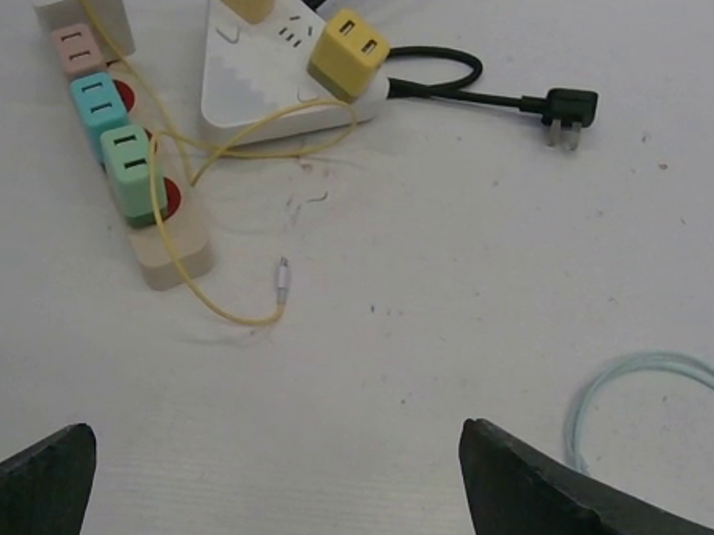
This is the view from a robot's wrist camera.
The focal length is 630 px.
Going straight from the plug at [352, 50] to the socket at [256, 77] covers 69 millimeters.
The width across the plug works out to 41 millimeters.
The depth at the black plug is 430 millimeters.
